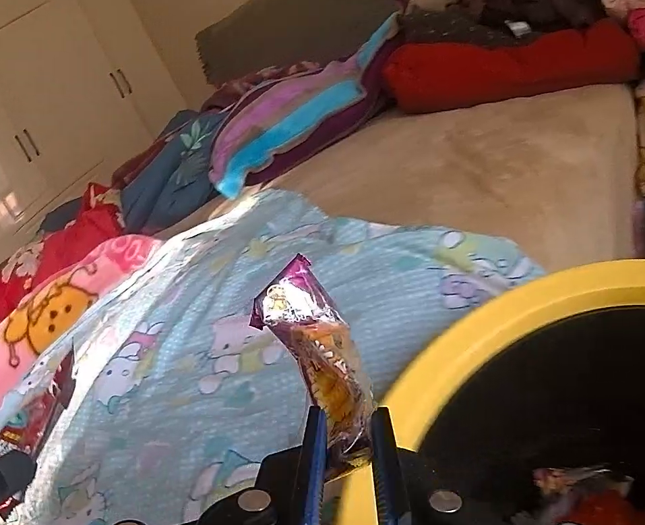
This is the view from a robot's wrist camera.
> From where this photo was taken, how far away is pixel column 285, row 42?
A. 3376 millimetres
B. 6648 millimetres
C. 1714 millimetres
C
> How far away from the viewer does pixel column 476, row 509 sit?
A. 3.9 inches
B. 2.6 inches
B
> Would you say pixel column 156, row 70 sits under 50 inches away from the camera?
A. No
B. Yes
A
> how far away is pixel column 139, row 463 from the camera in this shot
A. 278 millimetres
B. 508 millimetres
A
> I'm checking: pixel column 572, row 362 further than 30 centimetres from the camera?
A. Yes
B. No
B
